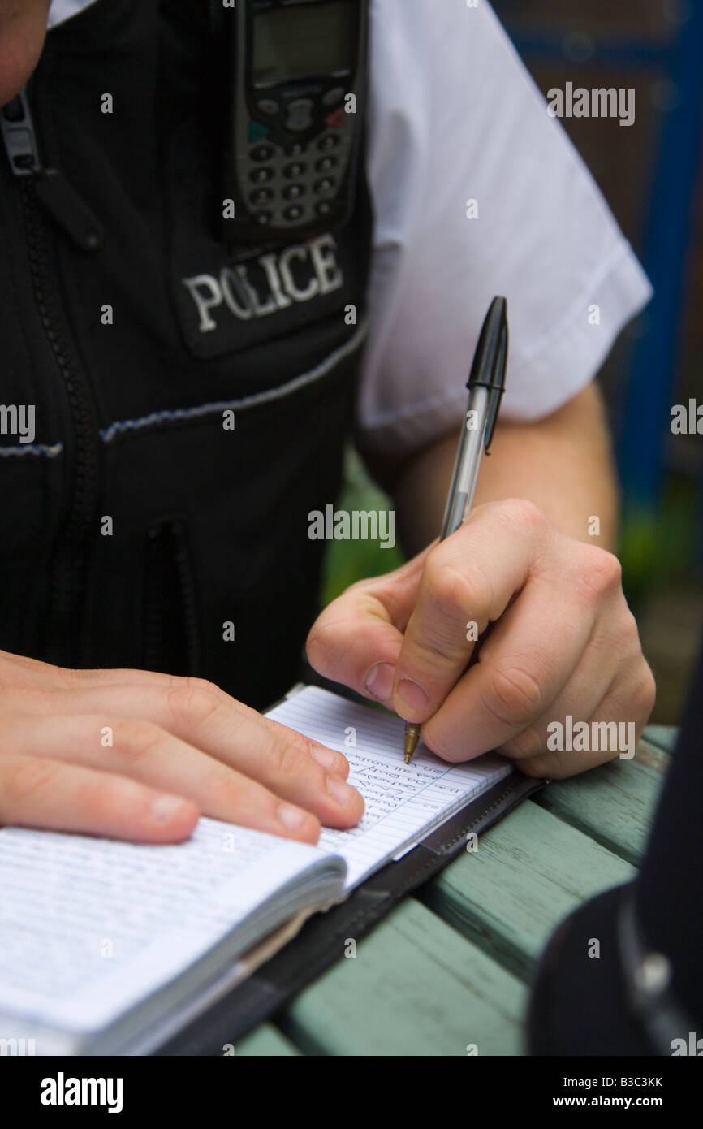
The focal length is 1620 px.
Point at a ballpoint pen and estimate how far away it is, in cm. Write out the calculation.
Location: (475, 436)
Edge pixels: (407, 761), (502, 300)
Apparent size = sqrt((502 - 407)^2 + (761 - 300)^2) = 471 px
True size ≈ 14.2 cm
Depth = focal length * true size / apparent size = 1620 * 14.2 / 471 = 48.8 cm
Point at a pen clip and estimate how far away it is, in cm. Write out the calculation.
Location: (495, 391)
Edge pixels: (486, 454), (506, 327)
Apparent size = sqrt((506 - 486)^2 + (454 - 327)^2) = 129 px
True size ≈ 3.9 cm
Depth = focal length * true size / apparent size = 1620 * 3.9 / 129 = 49.0 cm
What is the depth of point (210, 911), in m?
0.363
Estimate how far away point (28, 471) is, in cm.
50.9
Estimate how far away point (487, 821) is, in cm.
43.3
